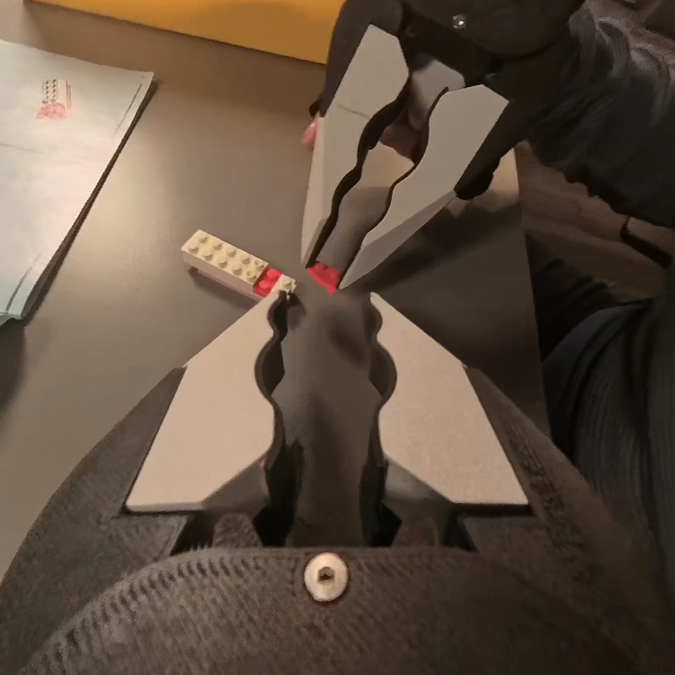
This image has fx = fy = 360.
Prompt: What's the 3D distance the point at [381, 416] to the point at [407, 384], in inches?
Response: 0.5 inches.

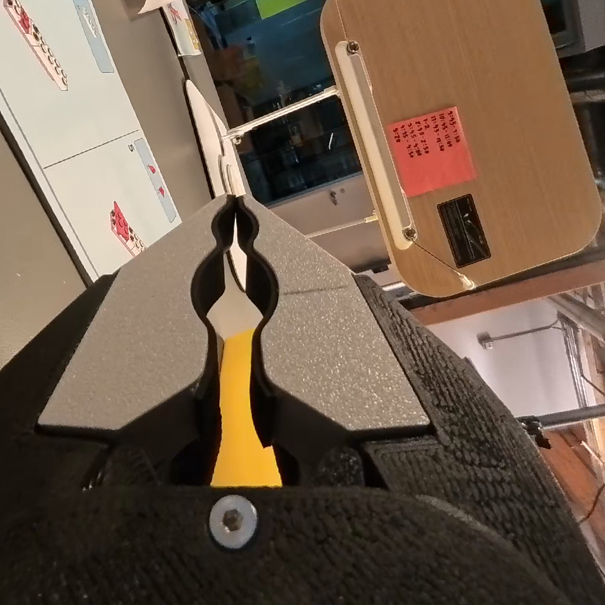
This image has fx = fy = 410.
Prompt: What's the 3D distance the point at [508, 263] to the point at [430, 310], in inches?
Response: 104.3 inches.

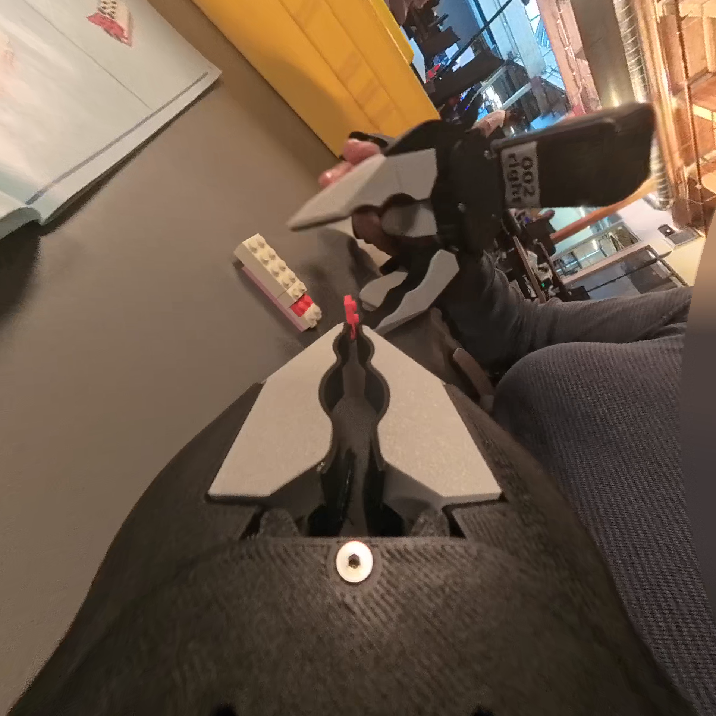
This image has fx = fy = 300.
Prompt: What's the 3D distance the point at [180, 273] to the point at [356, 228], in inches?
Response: 5.8 inches.

